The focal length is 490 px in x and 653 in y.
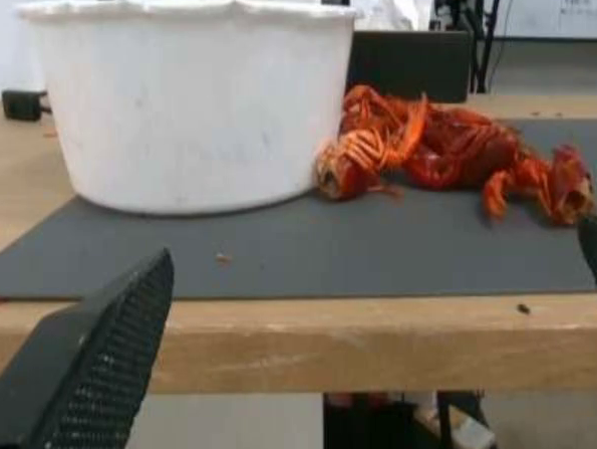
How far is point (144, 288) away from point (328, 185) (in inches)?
8.46

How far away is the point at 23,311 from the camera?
0.673 ft

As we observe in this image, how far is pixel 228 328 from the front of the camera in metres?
0.190

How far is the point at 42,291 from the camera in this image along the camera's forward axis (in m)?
0.215

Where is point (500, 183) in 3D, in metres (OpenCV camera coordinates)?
(0.122, -0.019, 0.287)

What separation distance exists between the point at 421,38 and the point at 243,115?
0.485 m

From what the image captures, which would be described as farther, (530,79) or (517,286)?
(530,79)

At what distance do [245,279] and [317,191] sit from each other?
115 mm

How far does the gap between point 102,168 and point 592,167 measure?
35.8 centimetres

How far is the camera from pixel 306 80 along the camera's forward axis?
284mm

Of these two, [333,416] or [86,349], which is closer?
[86,349]

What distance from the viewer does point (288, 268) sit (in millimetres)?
229

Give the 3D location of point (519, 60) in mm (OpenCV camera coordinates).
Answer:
(1309, -726, 2782)

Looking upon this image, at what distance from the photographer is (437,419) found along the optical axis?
1.264 m

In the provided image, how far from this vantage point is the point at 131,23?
0.813ft

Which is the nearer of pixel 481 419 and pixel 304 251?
pixel 304 251

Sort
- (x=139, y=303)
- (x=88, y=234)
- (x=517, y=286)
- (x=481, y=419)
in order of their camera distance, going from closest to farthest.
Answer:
1. (x=139, y=303)
2. (x=517, y=286)
3. (x=88, y=234)
4. (x=481, y=419)

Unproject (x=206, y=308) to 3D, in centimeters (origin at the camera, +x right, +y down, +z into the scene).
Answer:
(-3.7, 2.6, 20.3)

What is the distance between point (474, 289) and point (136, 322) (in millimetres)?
153

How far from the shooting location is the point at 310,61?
28.1 cm

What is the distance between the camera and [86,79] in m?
0.269

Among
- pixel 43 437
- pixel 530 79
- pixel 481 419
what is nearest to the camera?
pixel 43 437

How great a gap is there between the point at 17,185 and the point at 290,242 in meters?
0.226
